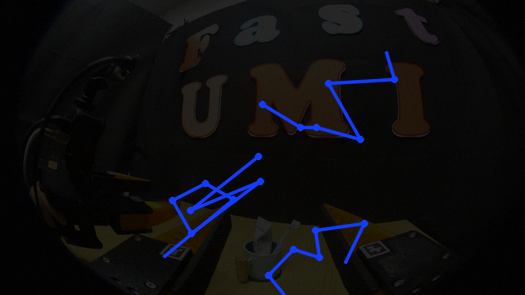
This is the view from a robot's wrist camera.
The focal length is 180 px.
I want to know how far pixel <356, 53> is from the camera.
0.48 m

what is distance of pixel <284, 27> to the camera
0.60 m

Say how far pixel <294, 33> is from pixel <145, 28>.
1.06 m

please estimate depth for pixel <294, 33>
0.58 m

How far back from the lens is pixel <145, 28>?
0.73 m

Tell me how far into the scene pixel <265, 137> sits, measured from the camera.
0.65 m

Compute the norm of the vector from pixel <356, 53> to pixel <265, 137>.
0.50 m

